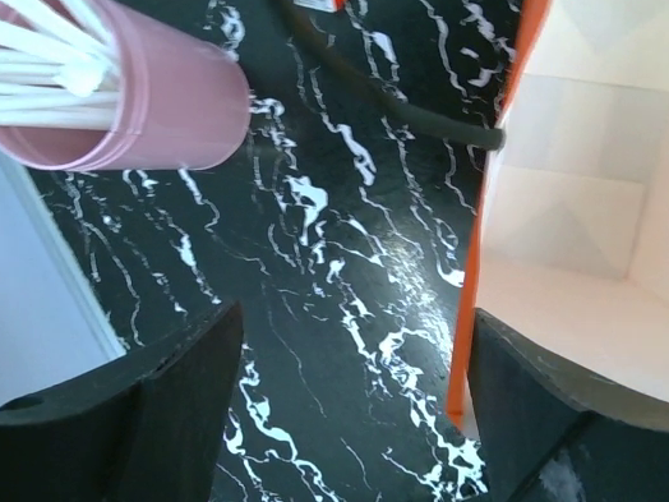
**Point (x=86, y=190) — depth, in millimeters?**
Estimated at 467mm.

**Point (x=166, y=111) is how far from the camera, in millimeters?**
309mm from the camera.

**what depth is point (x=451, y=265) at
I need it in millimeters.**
Roughly 390mm.

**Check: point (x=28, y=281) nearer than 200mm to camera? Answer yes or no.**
No

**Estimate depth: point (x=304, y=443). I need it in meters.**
Around 0.452m.

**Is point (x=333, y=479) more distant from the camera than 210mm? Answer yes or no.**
Yes

